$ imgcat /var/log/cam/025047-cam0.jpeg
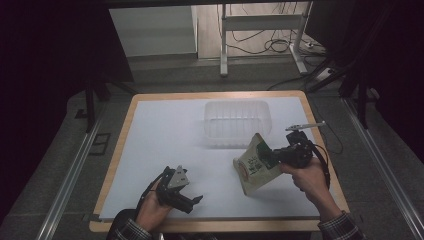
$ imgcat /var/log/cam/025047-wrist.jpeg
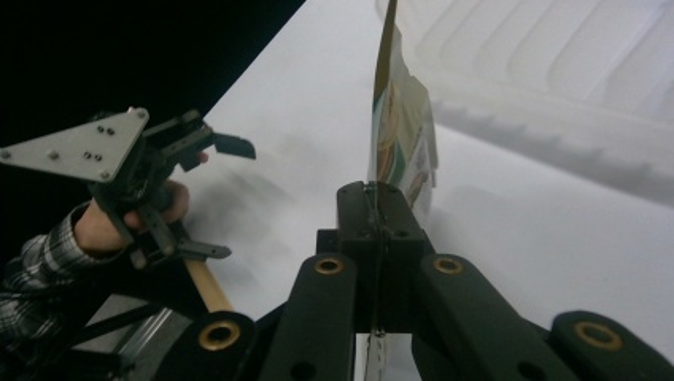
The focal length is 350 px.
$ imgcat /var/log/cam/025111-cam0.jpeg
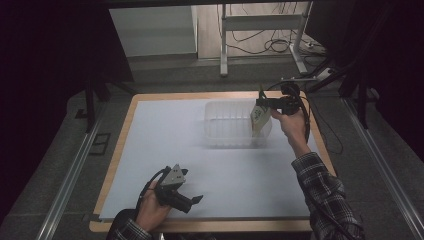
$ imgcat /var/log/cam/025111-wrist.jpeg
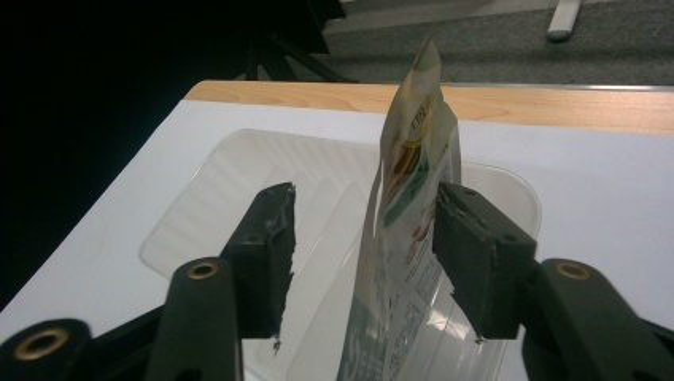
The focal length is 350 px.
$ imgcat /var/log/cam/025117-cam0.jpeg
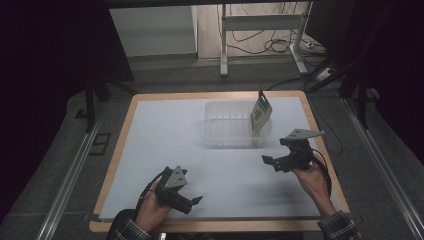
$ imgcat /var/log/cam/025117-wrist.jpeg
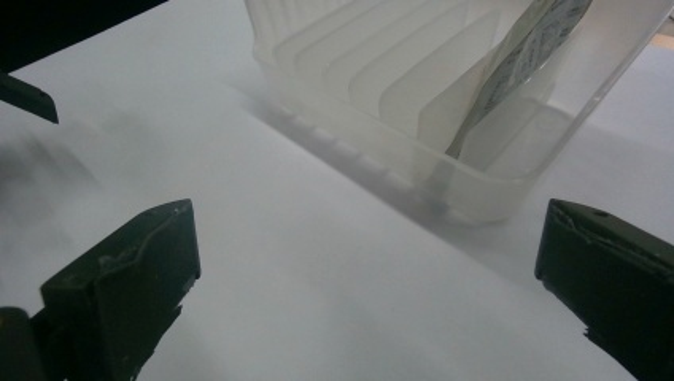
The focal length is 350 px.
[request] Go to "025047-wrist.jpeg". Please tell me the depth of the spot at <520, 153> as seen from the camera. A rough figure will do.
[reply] 24 centimetres.
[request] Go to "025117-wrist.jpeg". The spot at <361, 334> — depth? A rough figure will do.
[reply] 18 centimetres.
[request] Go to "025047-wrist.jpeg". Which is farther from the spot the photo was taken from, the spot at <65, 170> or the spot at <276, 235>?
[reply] The spot at <276, 235>.
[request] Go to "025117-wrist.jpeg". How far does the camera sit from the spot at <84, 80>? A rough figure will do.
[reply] 37 centimetres.
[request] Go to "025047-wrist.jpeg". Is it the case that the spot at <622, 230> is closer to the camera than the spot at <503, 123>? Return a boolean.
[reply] True
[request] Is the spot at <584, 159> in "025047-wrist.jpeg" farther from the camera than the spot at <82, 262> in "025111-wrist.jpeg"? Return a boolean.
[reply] False
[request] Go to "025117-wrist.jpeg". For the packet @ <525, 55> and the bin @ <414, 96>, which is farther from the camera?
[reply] The bin.
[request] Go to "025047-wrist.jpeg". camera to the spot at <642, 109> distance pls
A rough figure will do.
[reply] 21 centimetres.
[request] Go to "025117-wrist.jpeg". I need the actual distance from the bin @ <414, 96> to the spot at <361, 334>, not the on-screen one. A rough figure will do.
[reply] 15 centimetres.
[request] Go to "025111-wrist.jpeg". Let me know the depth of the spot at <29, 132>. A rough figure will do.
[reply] 66 centimetres.
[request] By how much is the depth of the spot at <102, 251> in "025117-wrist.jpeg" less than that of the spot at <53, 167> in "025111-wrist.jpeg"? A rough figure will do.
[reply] 62 centimetres.
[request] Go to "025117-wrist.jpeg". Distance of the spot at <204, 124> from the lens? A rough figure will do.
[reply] 30 centimetres.
